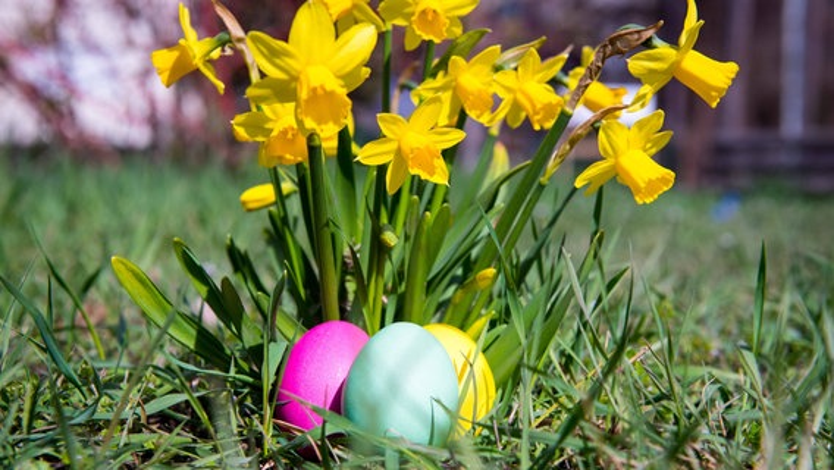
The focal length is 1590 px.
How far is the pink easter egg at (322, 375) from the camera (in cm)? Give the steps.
Endpoints: (340, 320), (298, 428)
Physical size ≈ 4.4 cm
Size in pixels = sqrt((340 - 298)^2 + (428 - 320)^2) = 116 px
Distance = focal length * physical size / size in pixels = 1590 * 4.4 / 116 = 60.3 cm
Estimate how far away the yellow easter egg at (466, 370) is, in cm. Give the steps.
Endpoints: (443, 323), (479, 432)
Physical size ≈ 4.4 cm
Size in pixels = sqrt((479 - 443)^2 + (432 - 323)^2) = 115 px
Distance = focal length * physical size / size in pixels = 1590 * 4.4 / 115 = 60.8 cm
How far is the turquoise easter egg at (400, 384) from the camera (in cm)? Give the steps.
Endpoints: (409, 322), (409, 442)
Physical size ≈ 4.4 cm
Size in pixels = 442 - 322 = 120 px
Distance = focal length * physical size / size in pixels = 1590 * 4.4 / 120 = 58.3 cm
